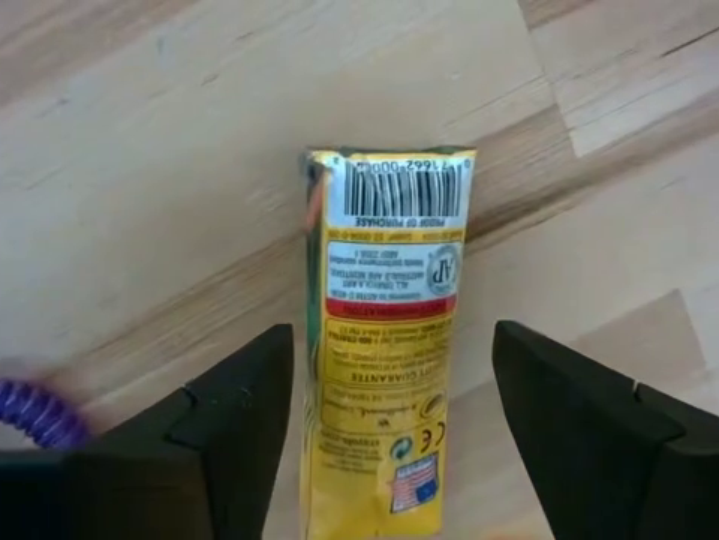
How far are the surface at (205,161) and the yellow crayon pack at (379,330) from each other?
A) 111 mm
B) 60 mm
B
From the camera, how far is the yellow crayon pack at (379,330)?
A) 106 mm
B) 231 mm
A
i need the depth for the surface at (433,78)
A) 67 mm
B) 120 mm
B
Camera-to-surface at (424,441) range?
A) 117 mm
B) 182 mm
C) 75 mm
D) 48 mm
A
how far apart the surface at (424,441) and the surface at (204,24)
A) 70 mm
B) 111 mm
B
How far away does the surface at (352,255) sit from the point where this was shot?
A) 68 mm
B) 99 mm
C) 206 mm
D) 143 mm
B
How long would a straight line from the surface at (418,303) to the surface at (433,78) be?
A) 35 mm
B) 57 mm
B
